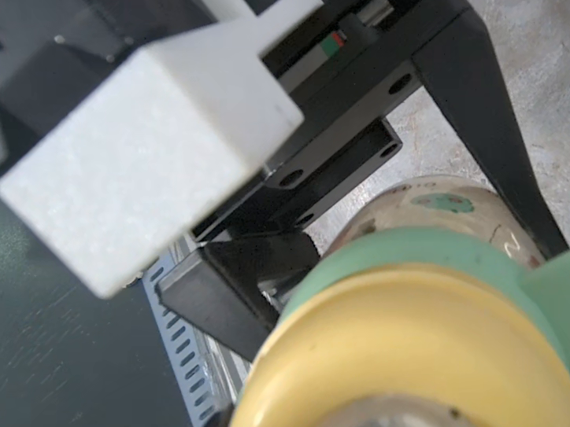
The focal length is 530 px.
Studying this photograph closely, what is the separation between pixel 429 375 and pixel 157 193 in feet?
0.136

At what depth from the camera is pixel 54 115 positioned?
0.074 meters

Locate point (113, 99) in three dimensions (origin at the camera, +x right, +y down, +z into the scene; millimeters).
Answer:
(-20, -14, 72)

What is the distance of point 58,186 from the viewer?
7.7cm

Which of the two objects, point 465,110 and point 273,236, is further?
point 273,236

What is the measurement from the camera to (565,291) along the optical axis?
94mm

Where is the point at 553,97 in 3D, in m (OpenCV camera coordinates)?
(0.174, -0.070, 0.312)

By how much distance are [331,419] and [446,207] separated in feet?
0.190

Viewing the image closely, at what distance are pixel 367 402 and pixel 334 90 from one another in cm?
8.4

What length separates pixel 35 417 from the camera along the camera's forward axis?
1.967ft

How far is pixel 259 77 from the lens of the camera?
3.46 inches

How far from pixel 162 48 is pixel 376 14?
0.272ft

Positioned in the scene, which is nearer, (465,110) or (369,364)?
(369,364)

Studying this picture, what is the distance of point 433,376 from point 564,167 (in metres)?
0.287

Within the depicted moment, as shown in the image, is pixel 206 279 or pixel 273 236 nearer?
pixel 206 279

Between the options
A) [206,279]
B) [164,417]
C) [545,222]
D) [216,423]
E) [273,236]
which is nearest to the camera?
[216,423]

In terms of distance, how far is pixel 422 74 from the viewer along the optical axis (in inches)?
5.03

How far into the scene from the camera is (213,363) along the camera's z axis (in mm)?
470

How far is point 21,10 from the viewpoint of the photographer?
72 mm

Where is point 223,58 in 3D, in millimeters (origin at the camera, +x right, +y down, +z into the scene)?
(-8, -22, 81)

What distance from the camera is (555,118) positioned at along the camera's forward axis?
0.310 m

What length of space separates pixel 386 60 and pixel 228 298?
0.237 feet

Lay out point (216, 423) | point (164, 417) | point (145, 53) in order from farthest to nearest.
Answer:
point (164, 417) > point (216, 423) > point (145, 53)
